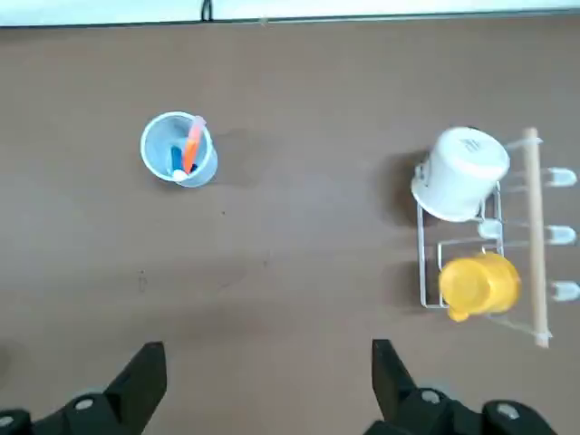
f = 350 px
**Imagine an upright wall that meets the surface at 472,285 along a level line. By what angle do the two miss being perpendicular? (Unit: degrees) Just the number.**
51

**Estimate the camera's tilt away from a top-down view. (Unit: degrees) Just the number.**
3

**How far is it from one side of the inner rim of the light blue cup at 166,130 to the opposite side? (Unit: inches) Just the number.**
3.2

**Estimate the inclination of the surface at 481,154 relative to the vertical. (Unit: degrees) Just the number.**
57

